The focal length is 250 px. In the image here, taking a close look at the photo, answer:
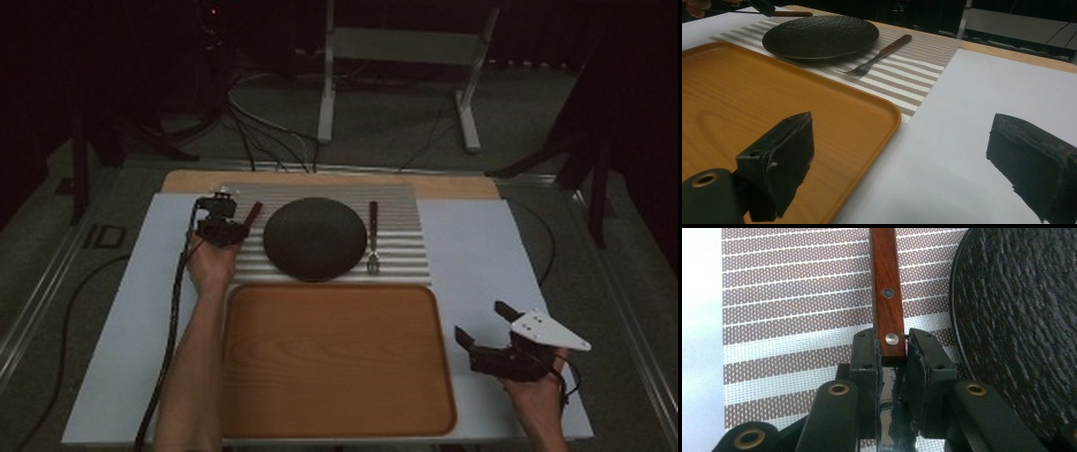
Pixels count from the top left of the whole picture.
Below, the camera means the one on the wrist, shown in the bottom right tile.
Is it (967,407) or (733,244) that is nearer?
(967,407)

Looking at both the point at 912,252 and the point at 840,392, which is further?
the point at 912,252

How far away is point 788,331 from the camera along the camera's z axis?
5.75 inches

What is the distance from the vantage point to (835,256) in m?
0.171

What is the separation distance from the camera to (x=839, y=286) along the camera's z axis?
162 millimetres

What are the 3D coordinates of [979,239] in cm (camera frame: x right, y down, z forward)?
(6.3, -6.3, 16.0)

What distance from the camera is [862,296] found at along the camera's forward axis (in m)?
0.161

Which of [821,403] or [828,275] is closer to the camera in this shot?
[821,403]

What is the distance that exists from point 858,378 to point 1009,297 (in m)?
0.122

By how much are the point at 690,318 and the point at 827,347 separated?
0.272 ft

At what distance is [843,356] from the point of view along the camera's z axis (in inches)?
5.68

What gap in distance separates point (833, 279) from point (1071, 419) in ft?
0.515

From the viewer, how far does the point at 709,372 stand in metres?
0.132

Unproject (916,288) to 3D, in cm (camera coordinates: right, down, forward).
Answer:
(2.4, -3.4, 16.8)

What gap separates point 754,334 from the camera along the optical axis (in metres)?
0.143

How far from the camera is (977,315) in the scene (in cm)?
14.3

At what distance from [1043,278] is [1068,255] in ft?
0.096

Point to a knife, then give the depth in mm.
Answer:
(886, 278), 124 mm
